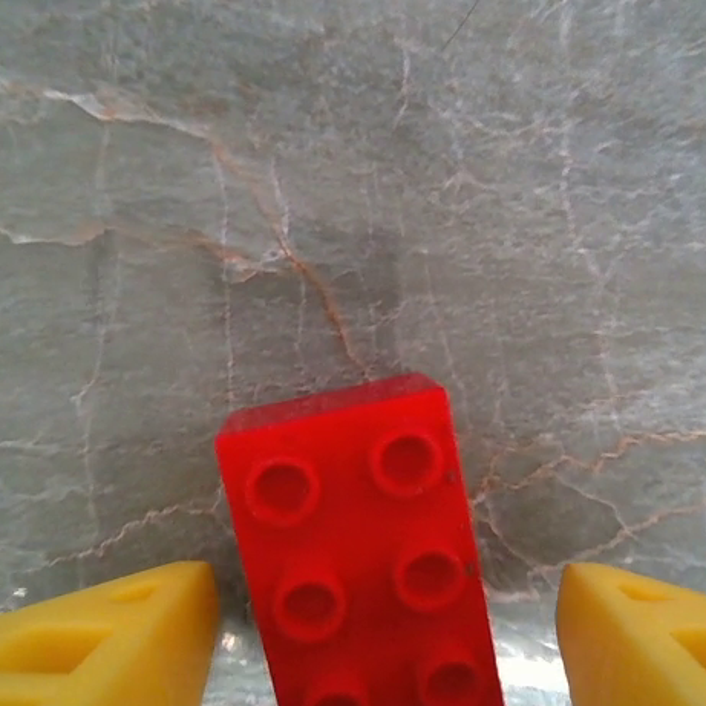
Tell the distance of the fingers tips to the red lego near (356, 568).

0.015 meters

